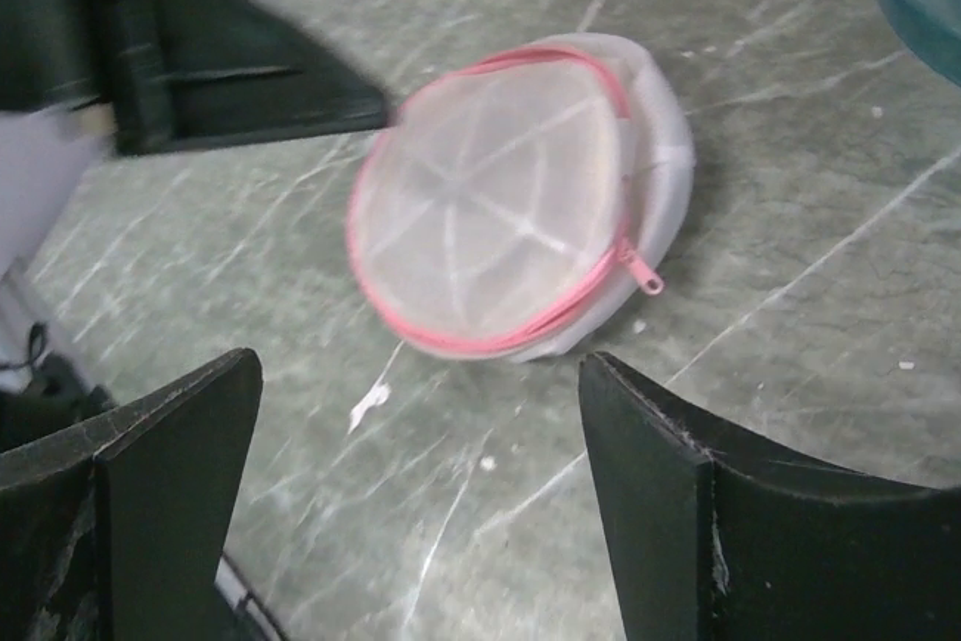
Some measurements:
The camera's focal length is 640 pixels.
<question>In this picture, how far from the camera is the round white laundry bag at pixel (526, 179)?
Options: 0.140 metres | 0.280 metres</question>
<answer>0.280 metres</answer>
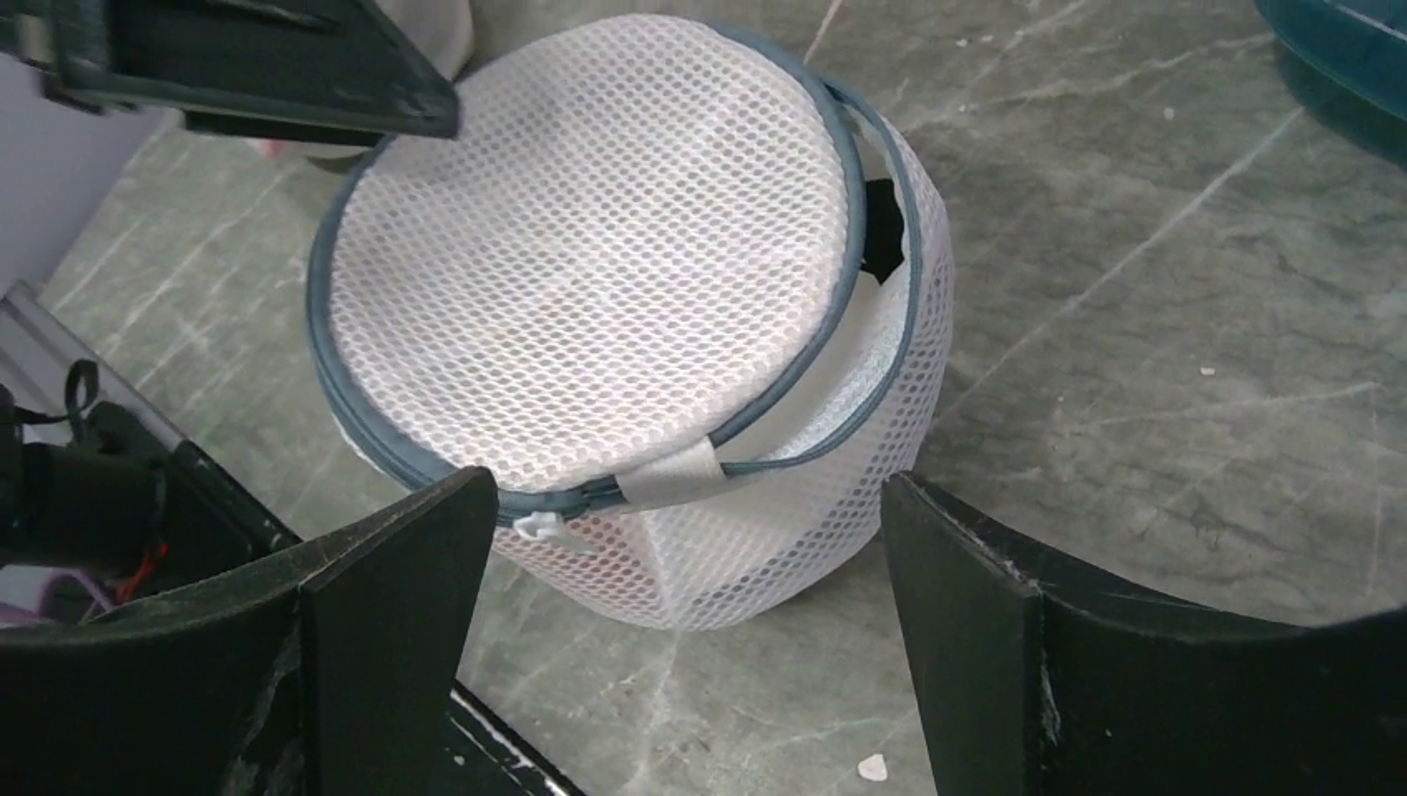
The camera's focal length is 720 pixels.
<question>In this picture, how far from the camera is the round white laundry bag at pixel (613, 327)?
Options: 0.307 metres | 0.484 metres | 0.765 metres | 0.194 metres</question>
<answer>0.194 metres</answer>
